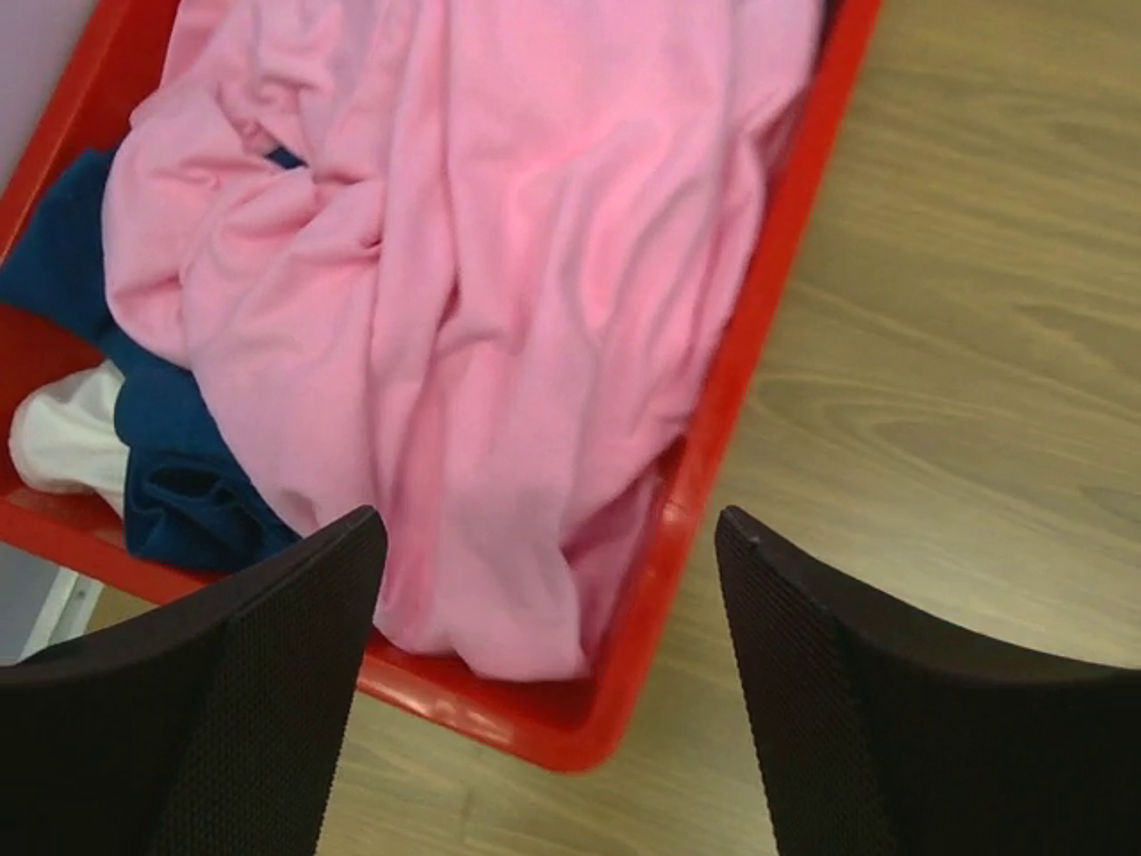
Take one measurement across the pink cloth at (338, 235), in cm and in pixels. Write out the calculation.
True size ≈ 23.9 cm
Edge pixels: (115, 162), (708, 357)
Size in pixels = √((708 - 115)² + (357 - 162)²) = 624 px
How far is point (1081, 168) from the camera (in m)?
0.330
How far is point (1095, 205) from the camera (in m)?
0.327
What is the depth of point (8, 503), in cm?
24.9
